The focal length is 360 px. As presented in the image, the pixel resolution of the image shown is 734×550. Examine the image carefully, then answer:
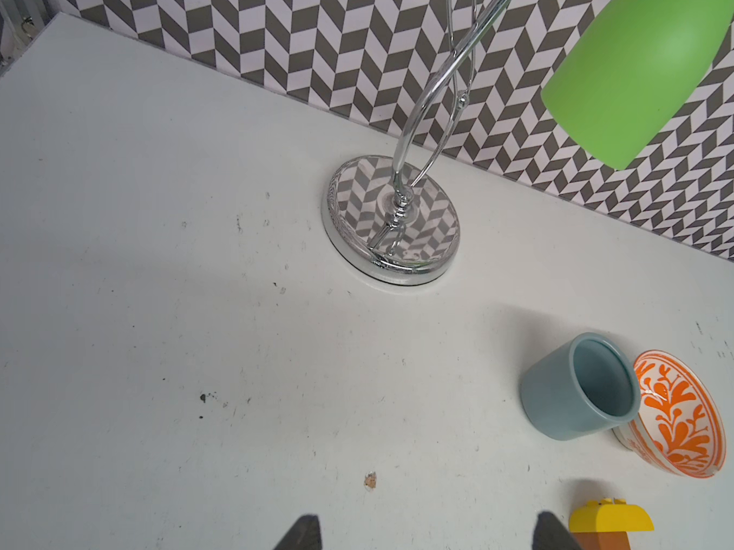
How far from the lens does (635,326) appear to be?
1.407ft

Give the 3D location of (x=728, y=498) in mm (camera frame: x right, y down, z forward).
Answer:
(395, 226, 330)

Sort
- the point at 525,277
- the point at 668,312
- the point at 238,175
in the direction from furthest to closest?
the point at 668,312 > the point at 525,277 > the point at 238,175

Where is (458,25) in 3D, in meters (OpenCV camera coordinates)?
(0.097, -0.238, 0.393)

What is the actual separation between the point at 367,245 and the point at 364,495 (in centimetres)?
19.8

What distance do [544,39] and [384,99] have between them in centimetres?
18.0

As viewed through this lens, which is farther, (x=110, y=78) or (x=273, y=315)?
(x=110, y=78)

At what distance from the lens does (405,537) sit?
244mm

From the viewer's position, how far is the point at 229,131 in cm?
40.3

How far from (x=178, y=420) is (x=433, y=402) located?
191mm

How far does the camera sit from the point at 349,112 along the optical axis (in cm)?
46.6

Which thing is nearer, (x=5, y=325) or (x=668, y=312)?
(x=5, y=325)

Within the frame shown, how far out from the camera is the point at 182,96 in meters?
0.41

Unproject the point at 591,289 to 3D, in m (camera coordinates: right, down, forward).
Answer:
(0.291, 0.016, 0.440)

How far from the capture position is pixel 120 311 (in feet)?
0.92

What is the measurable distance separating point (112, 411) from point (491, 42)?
456mm

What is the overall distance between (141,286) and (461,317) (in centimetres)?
27.4

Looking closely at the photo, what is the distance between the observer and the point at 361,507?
0.812 feet

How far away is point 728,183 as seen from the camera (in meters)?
0.50

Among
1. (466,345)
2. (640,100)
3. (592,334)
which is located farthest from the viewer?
(466,345)

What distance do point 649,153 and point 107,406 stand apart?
642 millimetres

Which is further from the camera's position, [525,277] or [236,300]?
[525,277]

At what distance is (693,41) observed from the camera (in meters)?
0.20
